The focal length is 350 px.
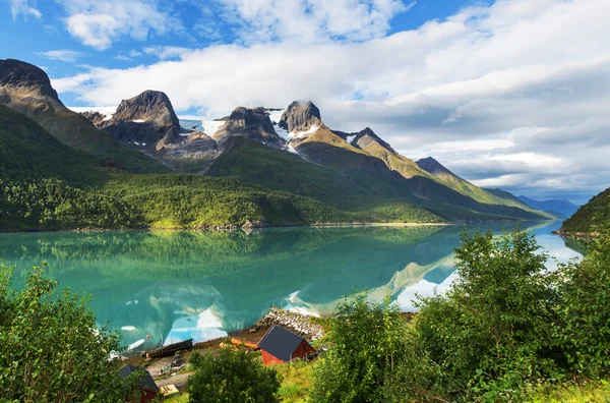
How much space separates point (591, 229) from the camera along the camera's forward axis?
54.8 feet

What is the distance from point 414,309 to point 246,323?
29653 mm

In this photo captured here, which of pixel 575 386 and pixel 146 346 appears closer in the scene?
pixel 575 386

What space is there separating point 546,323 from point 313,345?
32.8 m

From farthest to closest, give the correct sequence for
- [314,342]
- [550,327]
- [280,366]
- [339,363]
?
[314,342], [280,366], [339,363], [550,327]

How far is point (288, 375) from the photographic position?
99.3ft

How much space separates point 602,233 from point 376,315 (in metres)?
10.8

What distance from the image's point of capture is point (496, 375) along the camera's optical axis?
47.6 feet

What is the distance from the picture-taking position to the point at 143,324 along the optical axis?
183 feet

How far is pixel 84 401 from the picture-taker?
8.60m

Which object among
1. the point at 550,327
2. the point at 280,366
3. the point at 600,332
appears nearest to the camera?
the point at 600,332

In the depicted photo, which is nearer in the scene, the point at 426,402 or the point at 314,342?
the point at 426,402

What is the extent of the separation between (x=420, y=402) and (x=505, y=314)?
4.83 meters

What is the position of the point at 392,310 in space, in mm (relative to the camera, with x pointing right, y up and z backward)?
(4759, -5914, -18688)

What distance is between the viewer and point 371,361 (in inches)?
649

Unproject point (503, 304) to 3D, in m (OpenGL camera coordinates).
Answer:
(8.52, -4.42, -14.80)

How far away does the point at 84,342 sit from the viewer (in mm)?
10578

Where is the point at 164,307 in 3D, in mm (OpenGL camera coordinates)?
(-27243, -20555, -66812)

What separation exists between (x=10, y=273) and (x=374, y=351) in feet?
51.8

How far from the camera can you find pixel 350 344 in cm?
1725

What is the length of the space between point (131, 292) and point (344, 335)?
70.1m

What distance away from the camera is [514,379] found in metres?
12.1

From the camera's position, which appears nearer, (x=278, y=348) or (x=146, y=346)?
(x=278, y=348)
